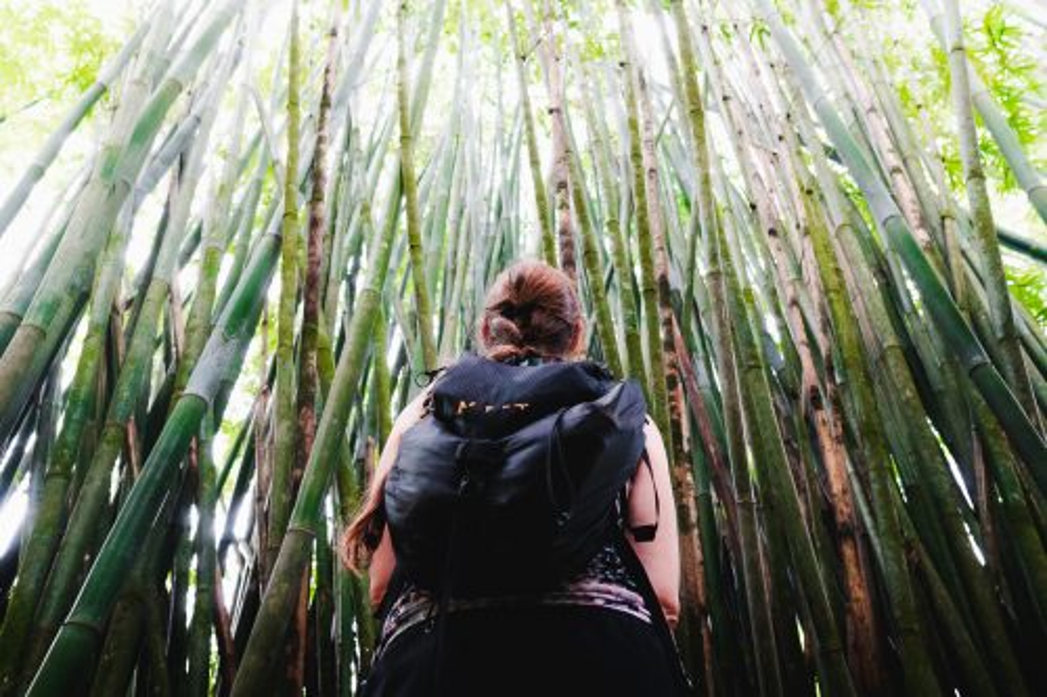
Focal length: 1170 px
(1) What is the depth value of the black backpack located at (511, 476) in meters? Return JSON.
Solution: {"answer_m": 1.64}
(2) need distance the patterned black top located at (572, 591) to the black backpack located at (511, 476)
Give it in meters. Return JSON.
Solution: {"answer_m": 0.20}
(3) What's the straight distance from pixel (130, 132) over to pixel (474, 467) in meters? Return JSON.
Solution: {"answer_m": 1.25}
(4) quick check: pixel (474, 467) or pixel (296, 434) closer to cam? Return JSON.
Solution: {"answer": "pixel (474, 467)"}
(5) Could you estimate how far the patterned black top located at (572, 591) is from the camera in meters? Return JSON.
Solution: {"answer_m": 1.68}
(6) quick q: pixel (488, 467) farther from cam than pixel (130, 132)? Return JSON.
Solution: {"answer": false}
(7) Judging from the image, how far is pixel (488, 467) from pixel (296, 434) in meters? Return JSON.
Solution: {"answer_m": 0.74}
